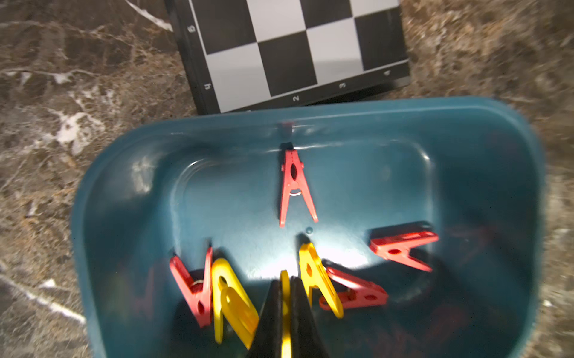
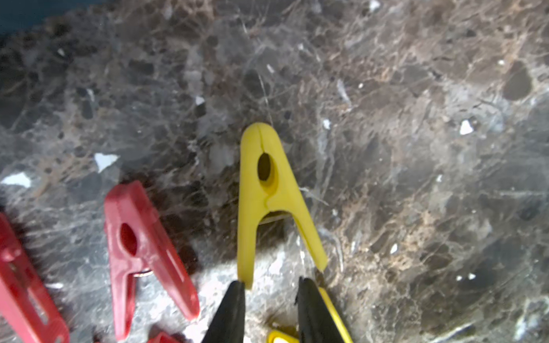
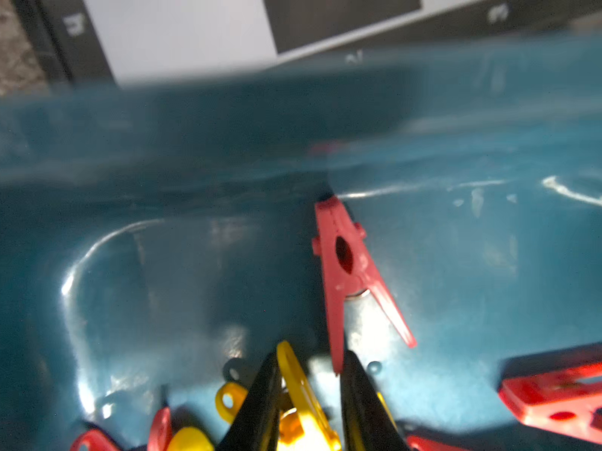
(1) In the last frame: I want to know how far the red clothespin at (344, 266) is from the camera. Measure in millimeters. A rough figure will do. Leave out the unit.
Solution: 78
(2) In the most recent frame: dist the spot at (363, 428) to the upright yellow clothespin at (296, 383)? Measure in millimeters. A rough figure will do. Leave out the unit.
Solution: 29
